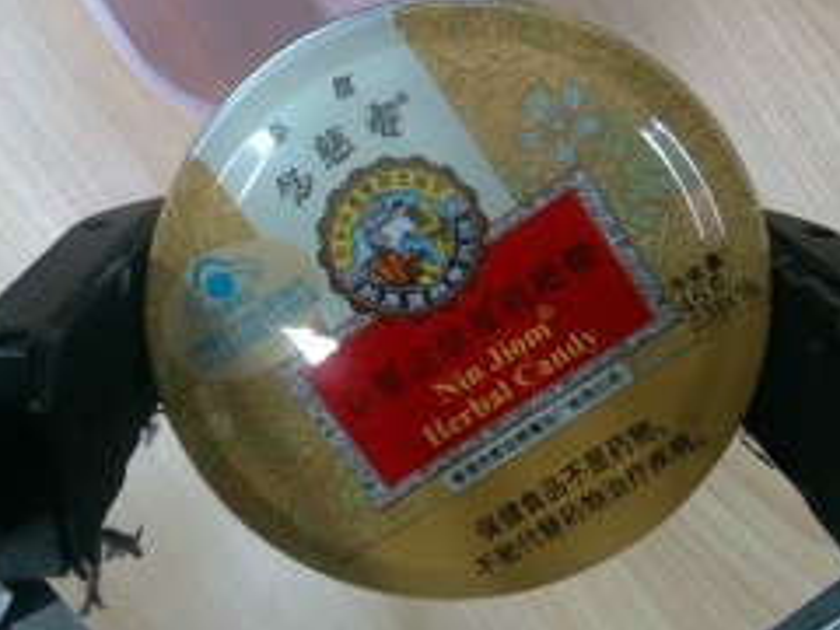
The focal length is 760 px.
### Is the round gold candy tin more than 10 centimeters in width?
no

